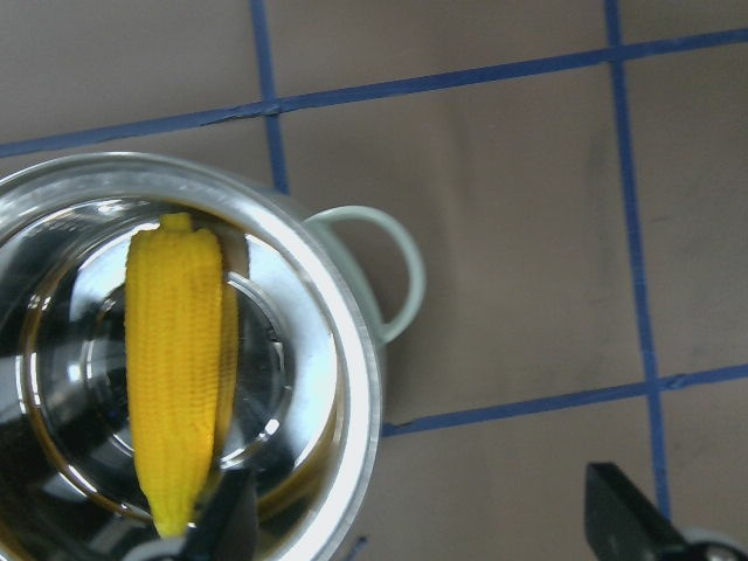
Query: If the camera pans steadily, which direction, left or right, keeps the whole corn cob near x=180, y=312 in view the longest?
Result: Left.
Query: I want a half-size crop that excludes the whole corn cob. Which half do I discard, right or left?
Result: Left.
